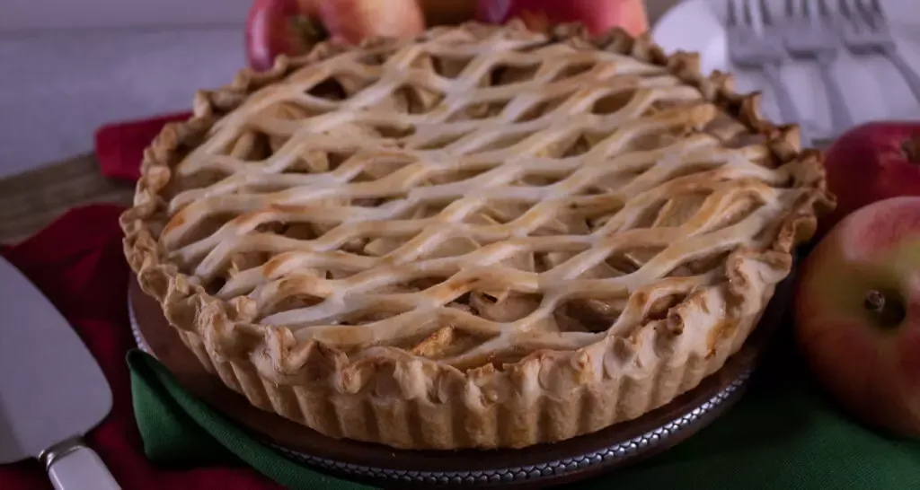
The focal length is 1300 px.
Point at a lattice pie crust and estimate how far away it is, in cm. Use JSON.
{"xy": [469, 233], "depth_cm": 46.0}
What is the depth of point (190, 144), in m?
0.53
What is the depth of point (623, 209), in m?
0.47
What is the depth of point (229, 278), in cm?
45.7
